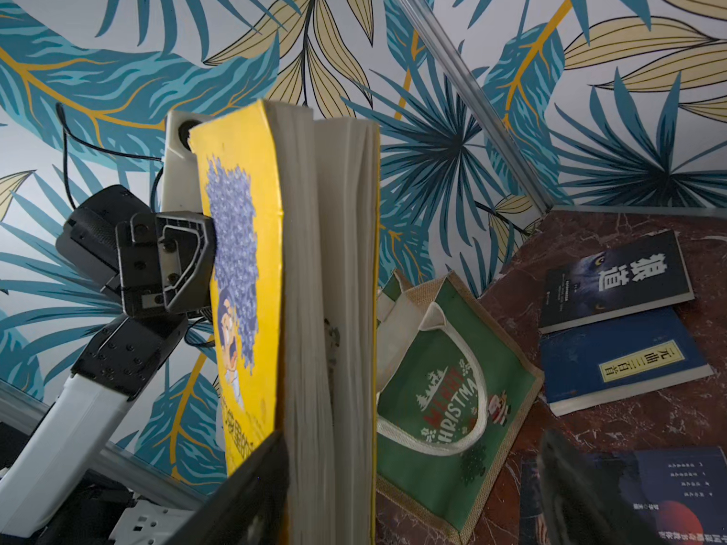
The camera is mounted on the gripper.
aim check on the white handle at [435, 319], tolerance 2in
(yes/no)
no
Is the arm lined up on the yellow book at [289, 171], give or take 1.3in? (yes/no)
no
Quick one: fingertip distance to the canvas bag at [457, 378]? Answer in a sentence.
The distance from the fingertips to the canvas bag is 14.2in.
how far ahead along the gripper direction is the white handle at [435, 319]
Answer in a sentence.
The remaining forward travel before the fingers are even with the white handle at [435, 319] is 10.6in.
